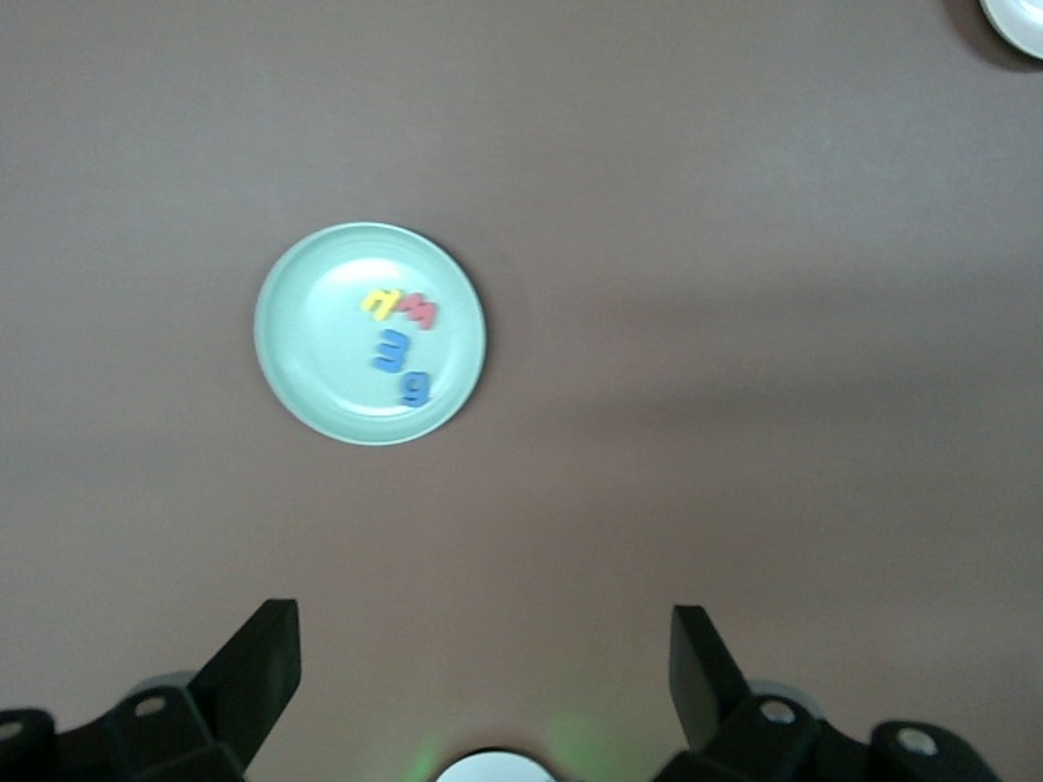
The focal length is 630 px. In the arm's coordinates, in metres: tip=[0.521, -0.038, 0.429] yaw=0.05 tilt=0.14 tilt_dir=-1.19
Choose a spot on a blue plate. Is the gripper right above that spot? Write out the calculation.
Blue plate: at (367, 321)
Spot straight below the gripper: (494, 363)
Offset right in the picture ≈ -0.113 m
Offset up in the picture ≈ 0.043 m
Picture right, in the arm's axes = (cos(yaw), sin(yaw)) = (cos(0.05), sin(0.05)) = (0.999, 0.050)
Picture up, in the arm's axes = (-sin(yaw), cos(yaw)) = (-0.050, 0.999)
Move = offset right × picture right + offset up × picture up = -0.113 × (0.999, 0.050) + 0.043 × (-0.050, 0.999) = (-0.115, 0.037) m
Goal = tip + move = (0.521, -0.038) + (-0.115, 0.037) = (0.406, -0.001) m
Distance to move = √((-0.115)² + 0.037²) = 0.121 m
Lined up (within 0.02 m)? 0.121 ≥ 0.02, so no
